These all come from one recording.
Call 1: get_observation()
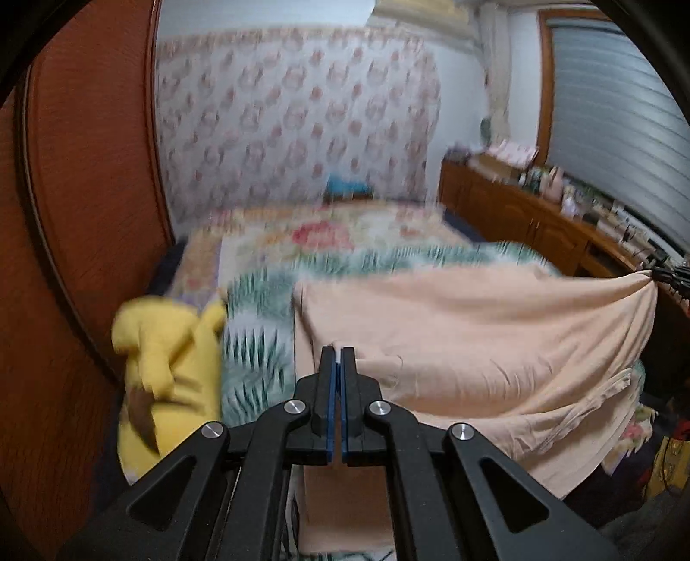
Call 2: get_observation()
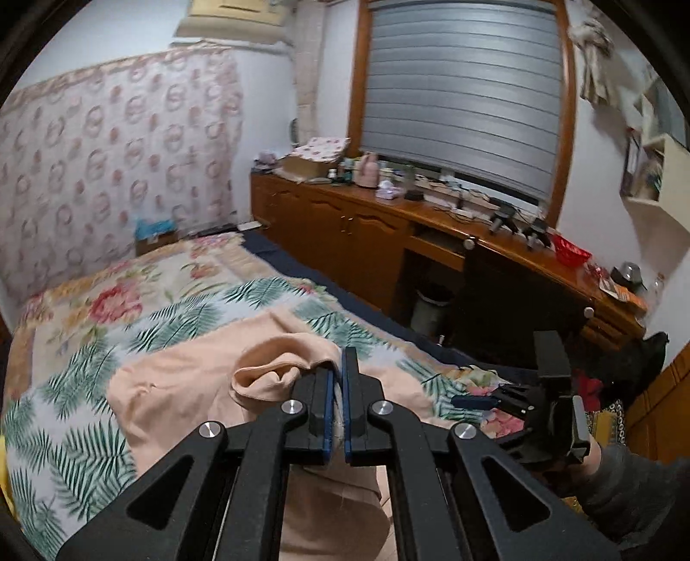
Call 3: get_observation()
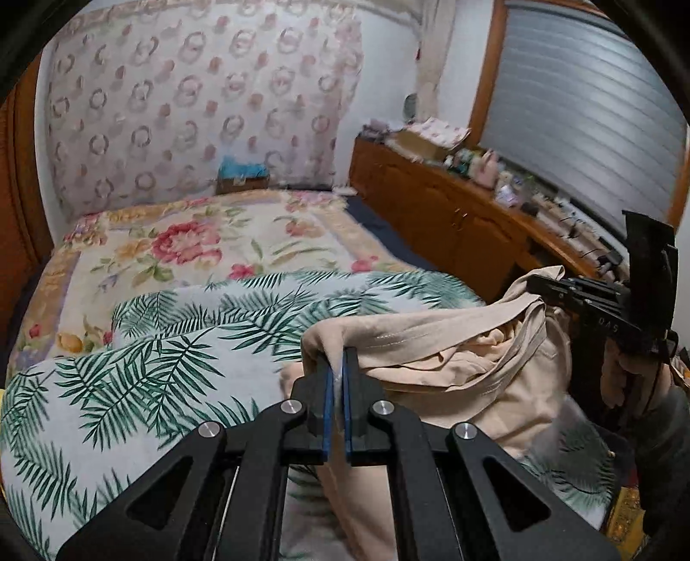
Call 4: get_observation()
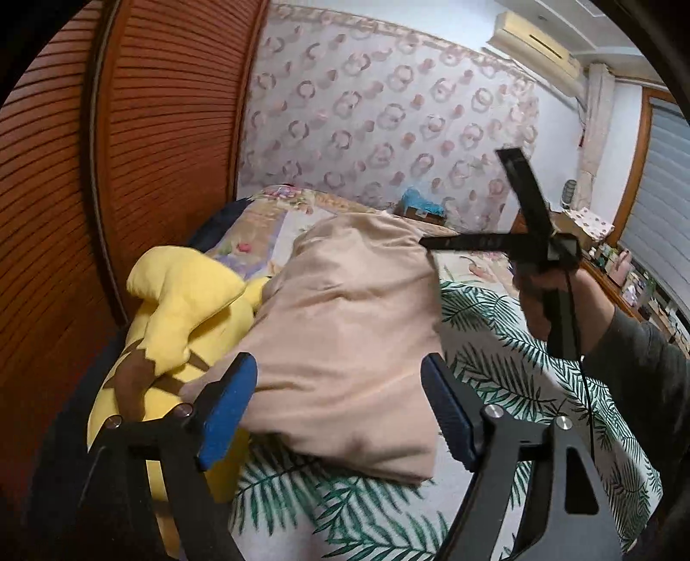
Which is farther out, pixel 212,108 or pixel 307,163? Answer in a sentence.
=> Pixel 307,163 is further.
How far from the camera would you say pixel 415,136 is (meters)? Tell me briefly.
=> 1.59 meters or so.
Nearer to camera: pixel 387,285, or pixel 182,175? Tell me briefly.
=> pixel 387,285
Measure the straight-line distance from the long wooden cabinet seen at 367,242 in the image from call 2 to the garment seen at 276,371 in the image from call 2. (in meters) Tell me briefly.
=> 1.38 meters
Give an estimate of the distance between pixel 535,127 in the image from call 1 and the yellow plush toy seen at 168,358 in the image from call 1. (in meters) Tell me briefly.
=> Somewhere around 2.37 meters.
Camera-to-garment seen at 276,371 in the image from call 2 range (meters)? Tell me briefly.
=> Estimated at 0.11 meters.
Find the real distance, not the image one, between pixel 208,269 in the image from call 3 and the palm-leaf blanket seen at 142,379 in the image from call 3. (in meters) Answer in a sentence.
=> They're about 0.60 meters apart.
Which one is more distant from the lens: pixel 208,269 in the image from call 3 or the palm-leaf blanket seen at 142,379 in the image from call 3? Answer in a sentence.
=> Pixel 208,269 in the image from call 3 is deeper.
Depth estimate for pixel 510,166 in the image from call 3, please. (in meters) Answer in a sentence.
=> The depth is 1.26 meters.
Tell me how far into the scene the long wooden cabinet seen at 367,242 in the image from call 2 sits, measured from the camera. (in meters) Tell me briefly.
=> 1.44 meters or so.
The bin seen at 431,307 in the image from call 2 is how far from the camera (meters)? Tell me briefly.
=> 1.46 meters from the camera.
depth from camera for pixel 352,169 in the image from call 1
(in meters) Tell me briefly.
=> Estimated at 1.91 meters.
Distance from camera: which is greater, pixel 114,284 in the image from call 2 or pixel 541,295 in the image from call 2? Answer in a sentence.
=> Pixel 114,284 in the image from call 2 is further.
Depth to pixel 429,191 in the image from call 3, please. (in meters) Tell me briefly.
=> Roughly 1.38 meters.
